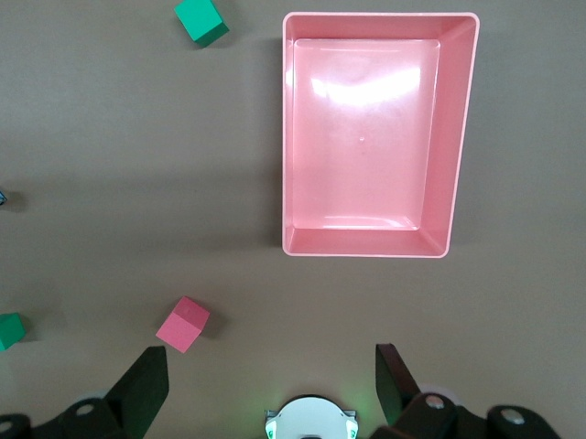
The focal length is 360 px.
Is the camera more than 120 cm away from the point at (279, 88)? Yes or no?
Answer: No
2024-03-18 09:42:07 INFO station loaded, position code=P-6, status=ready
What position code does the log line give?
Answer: P-6
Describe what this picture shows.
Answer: A wrist or gripper camera looks down at a grey surface with an empty pink bin, a pink block, two green blocks and a small blue object at the left edge, with black gripper parts and a white rounded device at the bottom.
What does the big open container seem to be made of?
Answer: Shiny plastic, it seems.
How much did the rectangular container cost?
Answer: Can't tell from the photo.
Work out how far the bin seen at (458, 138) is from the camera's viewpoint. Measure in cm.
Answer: 47.9 cm
